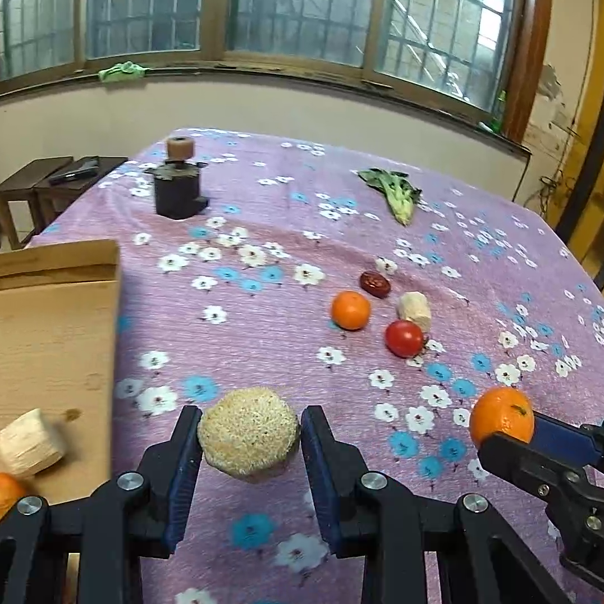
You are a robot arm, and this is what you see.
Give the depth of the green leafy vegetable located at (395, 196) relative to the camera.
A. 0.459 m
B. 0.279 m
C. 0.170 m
A.
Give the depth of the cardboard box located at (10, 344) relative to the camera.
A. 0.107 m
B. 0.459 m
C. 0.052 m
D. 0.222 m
D.
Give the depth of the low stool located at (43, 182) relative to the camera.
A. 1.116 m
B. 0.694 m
A.
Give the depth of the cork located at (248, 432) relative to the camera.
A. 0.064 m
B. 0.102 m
B.
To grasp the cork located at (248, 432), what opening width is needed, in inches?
1.2 in
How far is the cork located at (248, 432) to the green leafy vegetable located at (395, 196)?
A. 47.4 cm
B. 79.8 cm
A.
